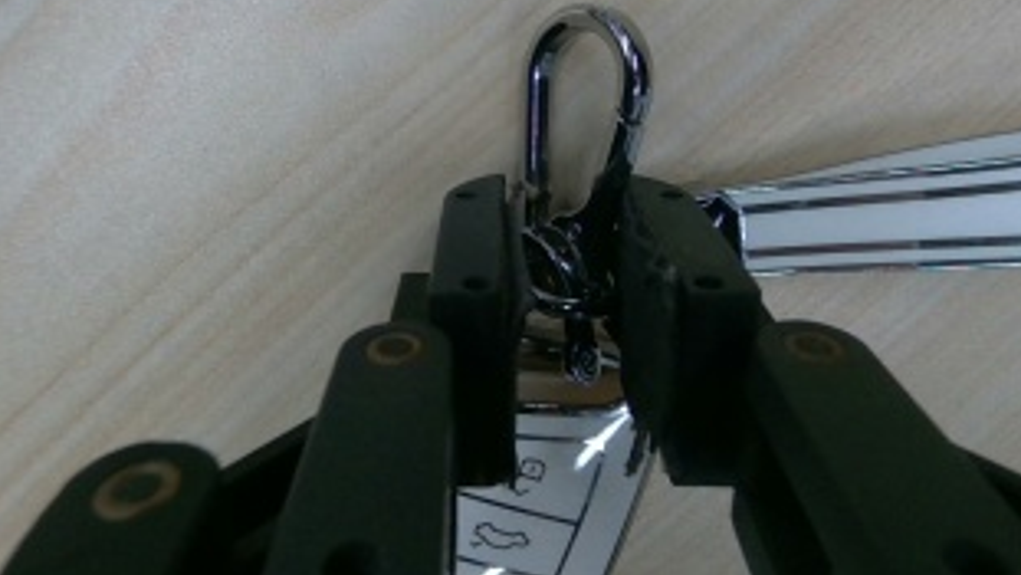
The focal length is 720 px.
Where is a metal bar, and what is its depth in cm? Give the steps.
Position in the image: (963, 192)
Endpoints: (963, 141), (975, 265)
Span in pixels = √((975 − 963)² + (265 − 141)²) = 125 px
True span ≈ 2.1 cm
Depth = focal length × true span / span in pixels = 720 × 2.1 / 125 = 12.1 cm
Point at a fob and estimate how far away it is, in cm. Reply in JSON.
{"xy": [543, 494], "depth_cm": 8.8}
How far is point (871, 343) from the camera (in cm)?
12.4
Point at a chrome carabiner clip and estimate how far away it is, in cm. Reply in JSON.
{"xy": [586, 113], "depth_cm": 11.1}
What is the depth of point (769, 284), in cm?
11.7
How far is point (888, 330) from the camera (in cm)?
12.4
